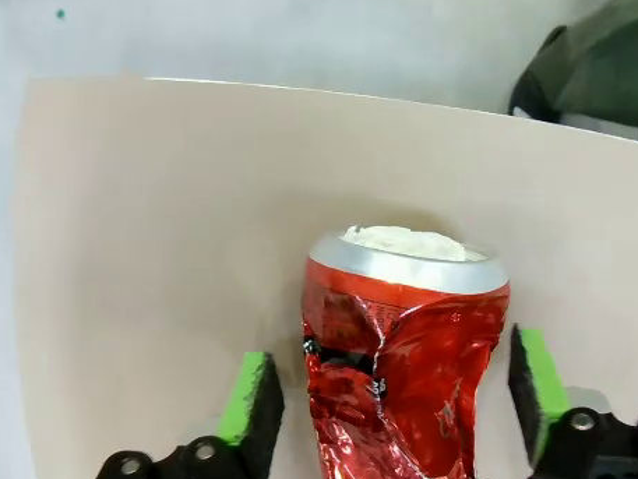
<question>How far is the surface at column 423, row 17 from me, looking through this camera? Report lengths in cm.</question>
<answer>Roughly 100.7 centimetres</answer>
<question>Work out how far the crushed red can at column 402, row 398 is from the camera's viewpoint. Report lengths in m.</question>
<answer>Roughly 0.117 metres</answer>
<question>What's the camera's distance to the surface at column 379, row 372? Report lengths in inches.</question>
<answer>Roughly 4.6 inches</answer>
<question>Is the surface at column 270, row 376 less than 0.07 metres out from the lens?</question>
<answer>Nope</answer>
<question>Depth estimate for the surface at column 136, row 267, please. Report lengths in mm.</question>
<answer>Roughly 156 millimetres</answer>
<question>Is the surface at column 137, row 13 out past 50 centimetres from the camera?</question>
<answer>Yep</answer>
